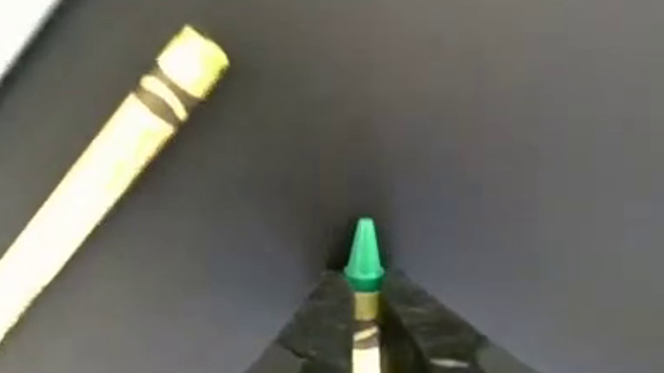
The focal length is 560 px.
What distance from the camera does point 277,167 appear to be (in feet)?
0.341

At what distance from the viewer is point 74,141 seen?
0.098 m

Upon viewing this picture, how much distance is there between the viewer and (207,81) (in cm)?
9.2

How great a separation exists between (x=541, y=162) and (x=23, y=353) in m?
0.110

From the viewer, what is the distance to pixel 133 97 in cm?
9.1

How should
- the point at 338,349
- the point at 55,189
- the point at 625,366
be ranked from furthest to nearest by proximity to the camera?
the point at 625,366 > the point at 55,189 > the point at 338,349

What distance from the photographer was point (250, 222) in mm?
107

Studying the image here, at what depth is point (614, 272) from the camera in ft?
0.393

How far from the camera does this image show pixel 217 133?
10.1 centimetres

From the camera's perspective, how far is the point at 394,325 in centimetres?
9.0

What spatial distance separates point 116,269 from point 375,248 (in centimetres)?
5.0

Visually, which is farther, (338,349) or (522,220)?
(522,220)

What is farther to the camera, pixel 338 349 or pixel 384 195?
pixel 384 195

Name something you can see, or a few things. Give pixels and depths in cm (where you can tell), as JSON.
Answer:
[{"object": "yellow crayon", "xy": [64, 222], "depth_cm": 9.4}, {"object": "green-tipped crayon", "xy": [363, 299]}]

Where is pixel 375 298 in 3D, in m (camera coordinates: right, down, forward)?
(0.008, 0.020, 0.102)

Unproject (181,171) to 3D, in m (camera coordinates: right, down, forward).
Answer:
(-0.028, -0.003, 0.102)

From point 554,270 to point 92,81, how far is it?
0.098 m
